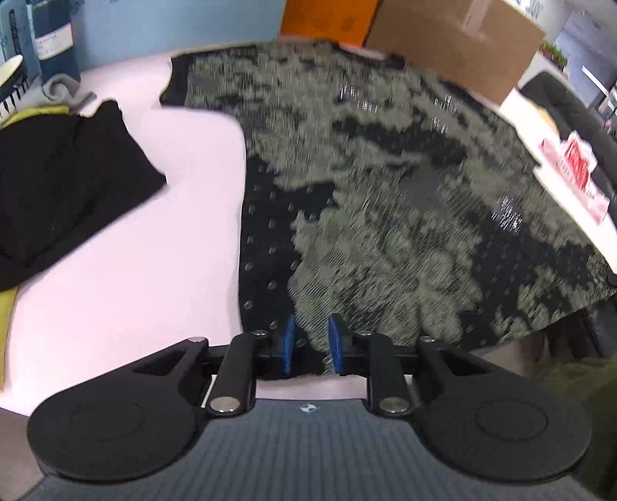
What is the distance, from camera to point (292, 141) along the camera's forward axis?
0.909ft

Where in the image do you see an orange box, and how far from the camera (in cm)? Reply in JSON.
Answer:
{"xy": [328, 19], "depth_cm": 43.9}

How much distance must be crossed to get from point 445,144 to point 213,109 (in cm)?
31.2

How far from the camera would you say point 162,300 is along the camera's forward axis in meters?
0.174

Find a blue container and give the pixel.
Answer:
[53, 39]

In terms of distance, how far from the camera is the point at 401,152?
311 millimetres

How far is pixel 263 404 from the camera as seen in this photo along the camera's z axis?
6.3 cm

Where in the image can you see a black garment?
(58,185)

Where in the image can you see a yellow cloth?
(7,308)

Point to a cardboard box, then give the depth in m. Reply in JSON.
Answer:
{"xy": [455, 42], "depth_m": 0.440}

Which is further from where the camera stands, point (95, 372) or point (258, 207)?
point (258, 207)

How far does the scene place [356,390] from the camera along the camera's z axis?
172mm

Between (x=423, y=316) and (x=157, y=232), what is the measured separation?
214mm

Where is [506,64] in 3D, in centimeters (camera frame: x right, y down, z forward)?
(47.1, -45.5, 44.6)

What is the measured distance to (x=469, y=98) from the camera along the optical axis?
512mm

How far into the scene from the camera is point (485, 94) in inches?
21.25

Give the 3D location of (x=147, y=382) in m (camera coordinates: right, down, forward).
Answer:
(-0.043, 0.034, 0.063)

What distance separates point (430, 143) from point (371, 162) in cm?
12.4

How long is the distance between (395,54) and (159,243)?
24.16 inches

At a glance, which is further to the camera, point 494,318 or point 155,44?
point 155,44

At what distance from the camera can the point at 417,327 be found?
0.657 feet

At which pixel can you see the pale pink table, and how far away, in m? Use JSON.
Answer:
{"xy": [154, 251], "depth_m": 0.190}

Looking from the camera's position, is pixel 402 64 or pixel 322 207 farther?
pixel 402 64
